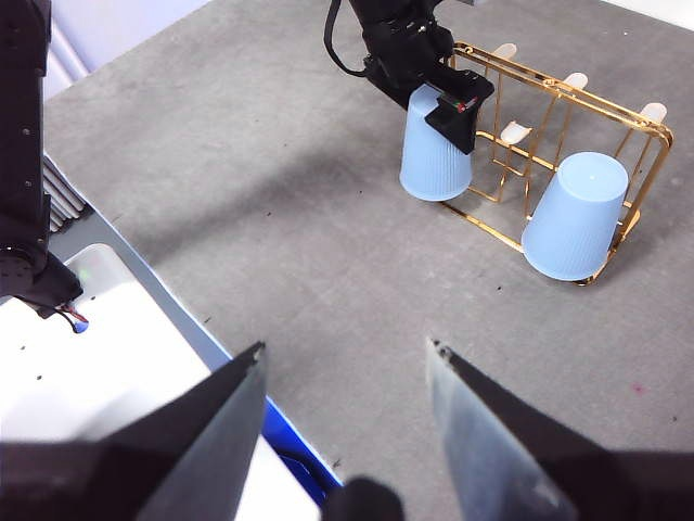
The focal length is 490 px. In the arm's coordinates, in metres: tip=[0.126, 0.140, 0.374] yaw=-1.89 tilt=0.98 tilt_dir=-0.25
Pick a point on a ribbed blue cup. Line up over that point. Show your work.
Ribbed blue cup: at (567, 238)
Going straight down, the gripper lands at: (383, 489)
Offset right in the picture ≈ 0.166 m
Offset up in the picture ≈ 0.223 m
Picture right, in the arm's axes = (cos(yaw), sin(yaw)) = (cos(-1.89), sin(-1.89)) = (-0.314, -0.949)
Picture up, in the arm's axes = (-sin(yaw), cos(yaw)) = (0.949, -0.314)
Move = offset right * picture right + offset up * picture up = 0.166 * (-0.314, -0.949) + 0.223 * (0.949, -0.314) = (0.160, -0.228) m
Goal = tip + move = (0.126, 0.140) + (0.160, -0.228) = (0.286, -0.088) m
Distance to move = sqrt(0.160^2 + (-0.228)^2) = 0.279 m
Lined up to begin with (within 0.02 m)? 0.279 >= 0.02, so no
